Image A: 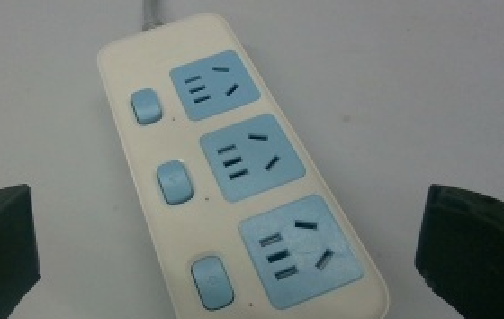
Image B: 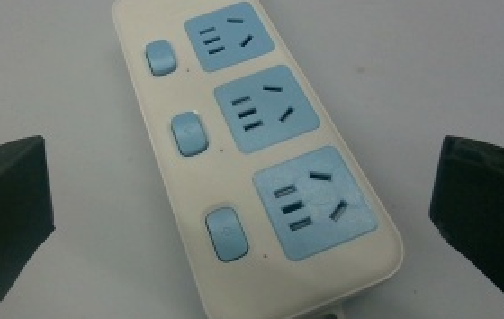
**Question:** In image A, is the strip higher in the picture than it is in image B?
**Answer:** no

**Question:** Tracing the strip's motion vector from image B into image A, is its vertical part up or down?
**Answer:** down

